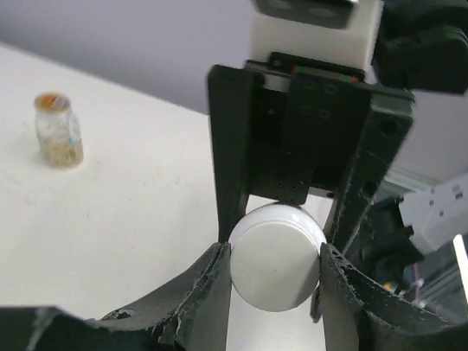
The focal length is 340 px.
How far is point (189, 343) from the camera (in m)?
0.081
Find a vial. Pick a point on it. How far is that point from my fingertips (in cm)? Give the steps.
Where the fingertips would meet: pixel (277, 252), depth ≈ 14.9 cm
Vial: pixel (56, 123), depth ≈ 42.5 cm
Forward = object depth - fingertip depth = 42.5 - 14.9 = 27.6 cm
Right of the fingertips ≈ -27.9 cm
Down from the fingertips ≈ -12.9 cm
Total distance = √(forward² + right² + down²) = √(27.6² + (-27.9)² + (-12.9)²) = 41.3 cm
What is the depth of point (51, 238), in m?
0.411
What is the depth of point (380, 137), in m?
0.158
